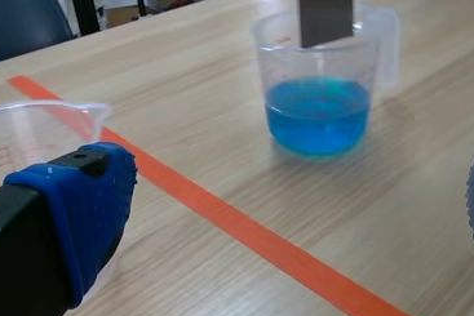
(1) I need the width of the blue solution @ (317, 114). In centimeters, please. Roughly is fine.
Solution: 7
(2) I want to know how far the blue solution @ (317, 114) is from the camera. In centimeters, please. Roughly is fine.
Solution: 35
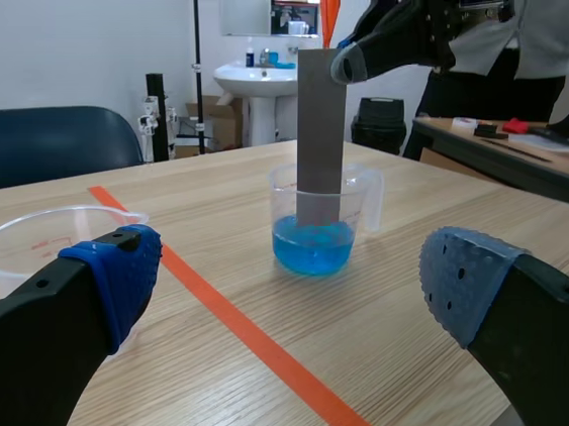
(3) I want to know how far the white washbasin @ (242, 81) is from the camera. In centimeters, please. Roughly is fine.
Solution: 243
